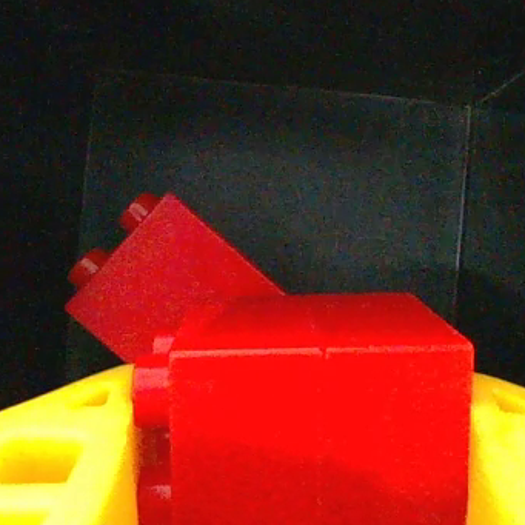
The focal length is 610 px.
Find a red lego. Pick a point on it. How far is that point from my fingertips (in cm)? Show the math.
Where the fingertips would meet: at (302, 407), depth ≈ 9.5 cm
Red lego: at (314, 413), depth ≈ 7.1 cm
Forward = object depth - fingertip depth = 7.1 - 9.5 = -2.4 cm
Right of the fingertips ≈ 0.1 cm
Down from the fingertips ≈ -0.7 cm
Total distance = √(forward² + right² + down²) = √((-2.4)² + 0.1² + (-0.7)²) = 2.5 cm
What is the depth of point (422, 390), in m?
0.07
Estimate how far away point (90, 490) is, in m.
0.06
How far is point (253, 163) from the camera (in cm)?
15.6
